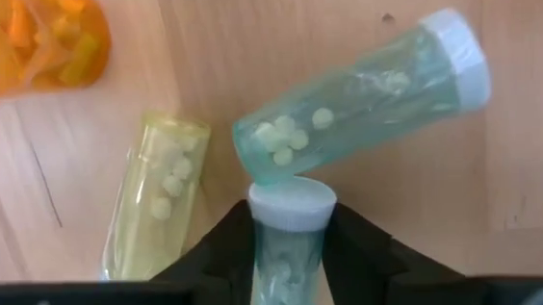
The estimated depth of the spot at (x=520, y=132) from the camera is 9 centimetres.
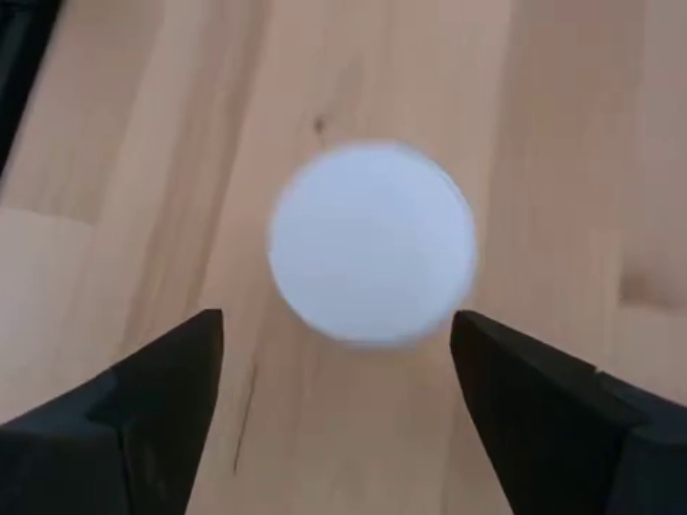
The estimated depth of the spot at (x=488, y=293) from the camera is 16 centimetres.
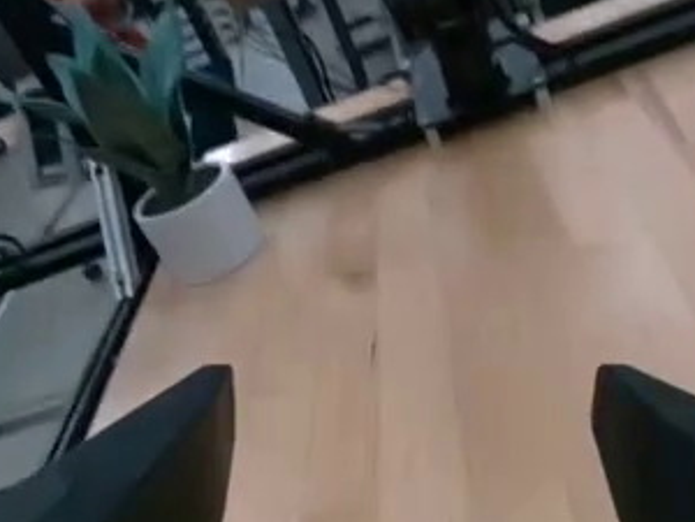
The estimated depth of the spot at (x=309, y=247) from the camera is 66 centimetres.
